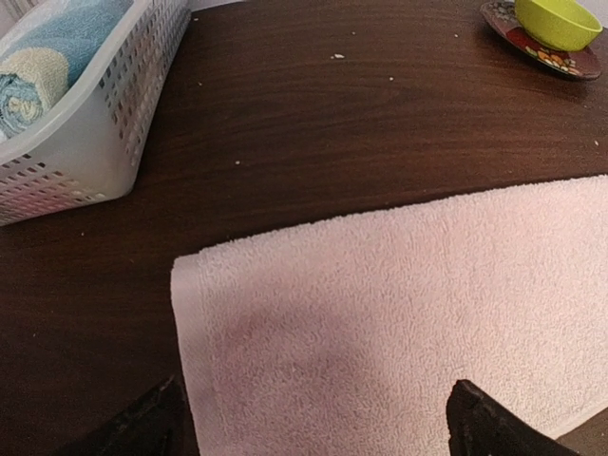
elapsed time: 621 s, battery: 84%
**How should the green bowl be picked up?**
Grip it gently by the rim and keep it level as you lift.

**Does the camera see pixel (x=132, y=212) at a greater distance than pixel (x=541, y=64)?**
No.

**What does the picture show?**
A pink towel lies spread on a dark wooden table, with a white basket holding a rolled blue towel at the left, a green bowl on a patterned plate at the top right, and two dark gripper fingers at the bottom.

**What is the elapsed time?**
621 s

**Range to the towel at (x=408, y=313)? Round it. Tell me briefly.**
About 6 inches.

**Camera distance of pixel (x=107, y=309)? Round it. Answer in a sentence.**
It's 7 inches away.

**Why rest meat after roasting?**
Resting lets the juices settle back through the meat so it stays moist when cut.

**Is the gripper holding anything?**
No, the gripper's fingers are open and not holding anything.

